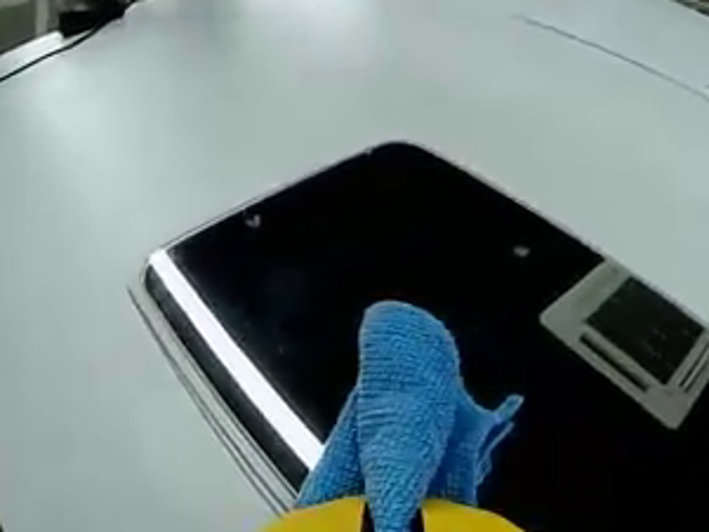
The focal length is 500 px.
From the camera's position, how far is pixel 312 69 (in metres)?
0.355

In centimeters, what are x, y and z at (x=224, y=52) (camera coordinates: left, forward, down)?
(11.3, 39.5, -18.6)

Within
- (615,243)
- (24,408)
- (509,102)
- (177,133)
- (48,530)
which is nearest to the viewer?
(48,530)

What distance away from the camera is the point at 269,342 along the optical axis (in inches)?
6.57

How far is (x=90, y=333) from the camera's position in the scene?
0.176 metres

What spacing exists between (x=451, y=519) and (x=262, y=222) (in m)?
0.155

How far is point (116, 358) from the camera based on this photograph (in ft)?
0.548

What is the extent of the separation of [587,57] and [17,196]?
18.85 inches

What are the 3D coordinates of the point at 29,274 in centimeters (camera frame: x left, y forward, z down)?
(15.6, 20.2, 0.3)

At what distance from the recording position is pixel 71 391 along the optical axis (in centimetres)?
15.6

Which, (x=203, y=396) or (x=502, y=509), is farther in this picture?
(x=203, y=396)

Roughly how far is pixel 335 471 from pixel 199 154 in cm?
21.1

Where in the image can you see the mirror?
(526,297)

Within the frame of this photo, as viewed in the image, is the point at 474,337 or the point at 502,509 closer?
the point at 502,509

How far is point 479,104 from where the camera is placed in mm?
310

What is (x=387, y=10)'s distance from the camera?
1.612 ft

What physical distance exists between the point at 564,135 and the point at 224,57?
277mm

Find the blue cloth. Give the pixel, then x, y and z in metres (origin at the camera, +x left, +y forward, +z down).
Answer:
(403, 415), at (-0.011, 0.110, 0.034)

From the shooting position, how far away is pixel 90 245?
0.214m
